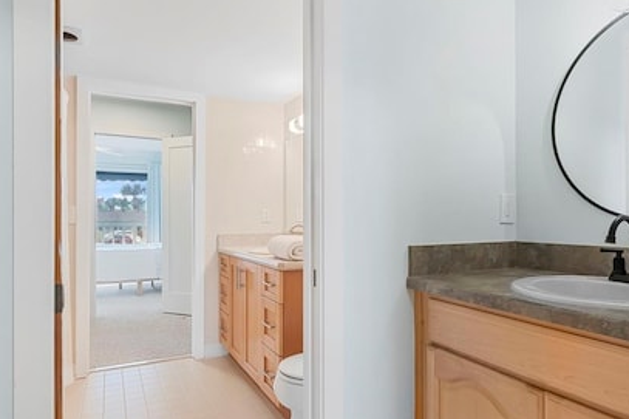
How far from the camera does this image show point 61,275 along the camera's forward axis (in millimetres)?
1023

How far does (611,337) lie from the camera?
2.95ft

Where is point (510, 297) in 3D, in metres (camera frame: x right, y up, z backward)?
(0.53, -0.24, -1.13)

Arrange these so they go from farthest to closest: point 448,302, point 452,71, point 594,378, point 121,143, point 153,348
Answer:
point 121,143 → point 153,348 → point 452,71 → point 448,302 → point 594,378

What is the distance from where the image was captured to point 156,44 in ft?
9.06

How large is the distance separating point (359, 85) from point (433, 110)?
33cm

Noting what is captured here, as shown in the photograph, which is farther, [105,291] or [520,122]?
[105,291]

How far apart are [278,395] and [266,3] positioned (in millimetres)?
1902

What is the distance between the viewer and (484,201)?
1.73m

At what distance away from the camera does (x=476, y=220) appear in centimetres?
170

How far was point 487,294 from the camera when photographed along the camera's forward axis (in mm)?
1196

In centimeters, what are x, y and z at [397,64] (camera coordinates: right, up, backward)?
(30, 51, -153)

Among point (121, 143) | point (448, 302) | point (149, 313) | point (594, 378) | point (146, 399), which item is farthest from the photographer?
point (121, 143)

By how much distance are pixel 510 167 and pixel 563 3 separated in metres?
0.65

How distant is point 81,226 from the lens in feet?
10.9

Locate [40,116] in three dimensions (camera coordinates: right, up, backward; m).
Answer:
(-0.60, 0.20, -1.01)

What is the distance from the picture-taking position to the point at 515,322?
44.5 inches

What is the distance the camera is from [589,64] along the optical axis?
156 centimetres

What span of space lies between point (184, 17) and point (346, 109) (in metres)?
1.45

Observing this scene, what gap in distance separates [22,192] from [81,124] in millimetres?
2627

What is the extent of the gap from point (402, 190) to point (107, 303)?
552 centimetres

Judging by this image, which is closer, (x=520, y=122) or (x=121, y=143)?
(x=520, y=122)

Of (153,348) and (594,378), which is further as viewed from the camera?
(153,348)
